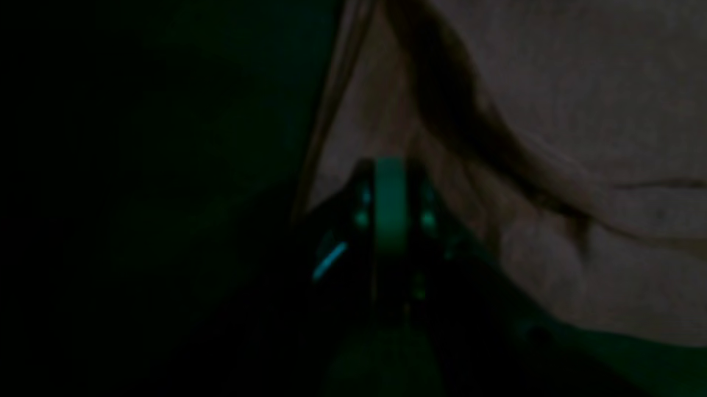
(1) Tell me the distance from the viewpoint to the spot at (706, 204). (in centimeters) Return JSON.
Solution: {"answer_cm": 19.8}
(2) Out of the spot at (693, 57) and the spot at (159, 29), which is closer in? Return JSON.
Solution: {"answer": "spot at (159, 29)"}
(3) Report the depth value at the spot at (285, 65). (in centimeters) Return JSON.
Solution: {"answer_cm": 13.9}
